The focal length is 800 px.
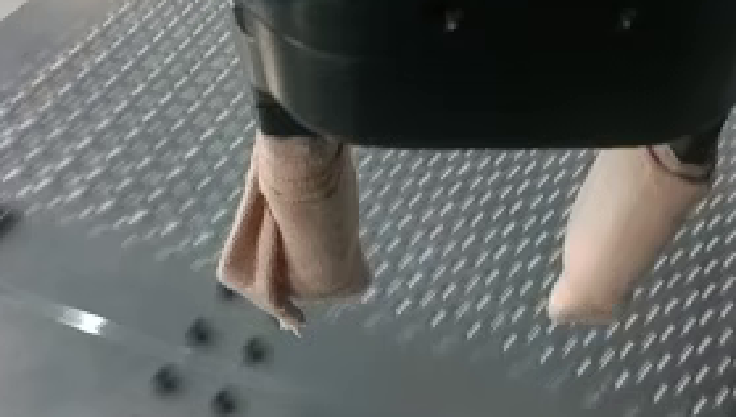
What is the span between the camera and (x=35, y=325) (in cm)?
40.9

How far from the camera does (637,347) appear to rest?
425 millimetres

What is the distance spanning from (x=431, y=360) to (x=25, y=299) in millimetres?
209

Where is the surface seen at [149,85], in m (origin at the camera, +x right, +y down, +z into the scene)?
(-0.147, -0.083, 0.554)

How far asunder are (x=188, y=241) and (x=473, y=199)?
0.567ft

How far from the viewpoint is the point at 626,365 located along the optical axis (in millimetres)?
416

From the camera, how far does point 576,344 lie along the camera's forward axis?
423 millimetres

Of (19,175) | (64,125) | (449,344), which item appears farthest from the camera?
(64,125)

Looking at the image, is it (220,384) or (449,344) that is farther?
(449,344)

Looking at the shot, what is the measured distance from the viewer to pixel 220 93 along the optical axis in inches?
21.79

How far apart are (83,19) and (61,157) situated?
15.1 cm

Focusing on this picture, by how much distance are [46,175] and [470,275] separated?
25.5cm

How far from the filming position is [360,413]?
38.4 centimetres

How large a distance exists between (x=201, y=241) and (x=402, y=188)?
4.96 inches

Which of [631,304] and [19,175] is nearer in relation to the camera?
[631,304]

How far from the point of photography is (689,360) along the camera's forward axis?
42.2cm

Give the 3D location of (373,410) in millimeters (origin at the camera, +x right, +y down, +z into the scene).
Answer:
(3, 98, 386)

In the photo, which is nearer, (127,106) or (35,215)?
(35,215)

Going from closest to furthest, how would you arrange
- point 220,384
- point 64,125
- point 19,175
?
1. point 220,384
2. point 19,175
3. point 64,125

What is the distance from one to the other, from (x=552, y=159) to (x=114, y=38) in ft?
1.055

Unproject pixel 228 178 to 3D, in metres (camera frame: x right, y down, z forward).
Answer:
(-0.085, -0.018, 0.496)

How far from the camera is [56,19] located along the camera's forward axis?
0.600 meters

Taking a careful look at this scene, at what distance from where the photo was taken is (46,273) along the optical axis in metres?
0.433
